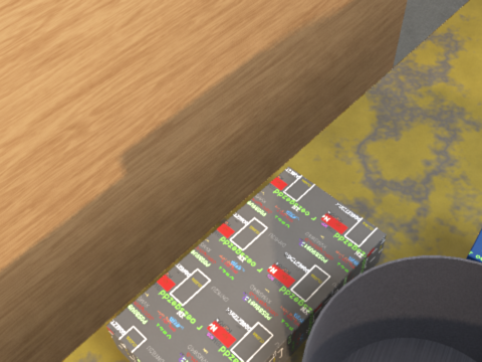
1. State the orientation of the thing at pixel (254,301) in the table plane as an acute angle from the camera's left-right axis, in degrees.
46 deg
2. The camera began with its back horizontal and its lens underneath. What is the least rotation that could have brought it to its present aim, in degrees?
38 deg
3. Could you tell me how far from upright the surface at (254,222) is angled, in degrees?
90 deg
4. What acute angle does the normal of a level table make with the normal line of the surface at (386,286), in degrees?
87 deg
